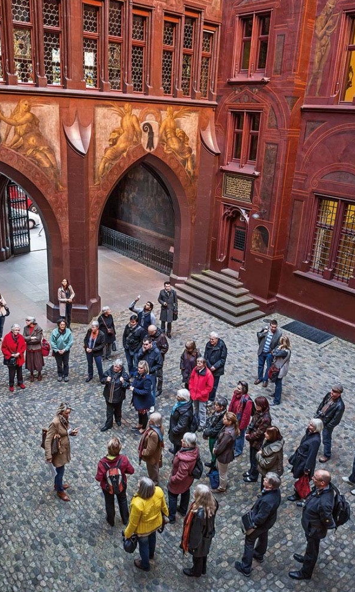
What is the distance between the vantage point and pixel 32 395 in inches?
416

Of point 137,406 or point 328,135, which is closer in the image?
point 137,406

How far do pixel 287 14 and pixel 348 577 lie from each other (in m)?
13.4

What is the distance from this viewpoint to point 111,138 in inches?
542

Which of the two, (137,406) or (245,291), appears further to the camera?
(245,291)

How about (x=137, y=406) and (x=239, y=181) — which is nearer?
(x=137, y=406)

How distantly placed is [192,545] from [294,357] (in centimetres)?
779

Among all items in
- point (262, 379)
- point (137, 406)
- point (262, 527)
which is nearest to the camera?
point (262, 527)

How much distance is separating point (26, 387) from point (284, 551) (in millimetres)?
6393

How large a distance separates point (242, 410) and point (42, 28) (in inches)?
397

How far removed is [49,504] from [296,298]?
1011cm

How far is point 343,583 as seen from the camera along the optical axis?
6.64 m

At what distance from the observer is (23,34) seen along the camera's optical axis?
1179 cm

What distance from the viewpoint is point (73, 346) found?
42.4ft

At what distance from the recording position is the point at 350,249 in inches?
544

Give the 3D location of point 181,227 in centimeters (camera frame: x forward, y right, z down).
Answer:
(1705, 13, -236)

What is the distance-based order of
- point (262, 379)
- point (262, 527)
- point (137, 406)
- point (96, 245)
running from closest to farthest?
point (262, 527)
point (137, 406)
point (262, 379)
point (96, 245)

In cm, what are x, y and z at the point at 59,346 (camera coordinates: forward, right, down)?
(1064, -255, 110)

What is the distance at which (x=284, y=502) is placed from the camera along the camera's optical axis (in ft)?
26.2

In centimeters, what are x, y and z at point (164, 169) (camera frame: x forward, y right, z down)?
(1586, -42, -406)

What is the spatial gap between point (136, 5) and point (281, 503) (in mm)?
12852

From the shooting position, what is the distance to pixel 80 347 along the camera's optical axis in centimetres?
1288

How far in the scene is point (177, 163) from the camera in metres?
15.8
